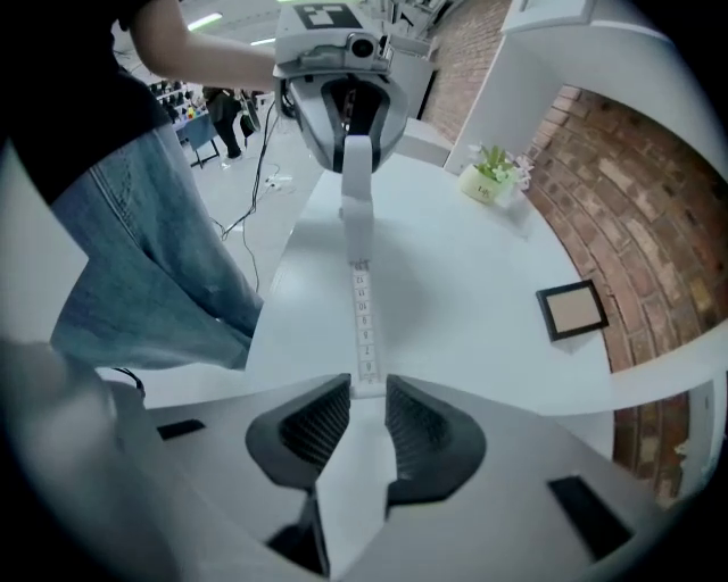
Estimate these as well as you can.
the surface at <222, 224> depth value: 1.182 m
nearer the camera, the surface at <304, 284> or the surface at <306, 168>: the surface at <304, 284>
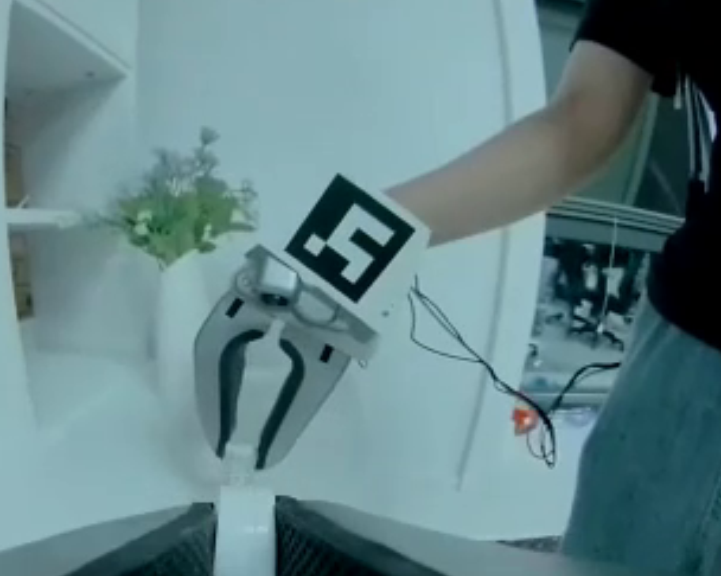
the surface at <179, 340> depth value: 0.378 m
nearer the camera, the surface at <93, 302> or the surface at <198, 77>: the surface at <93, 302>
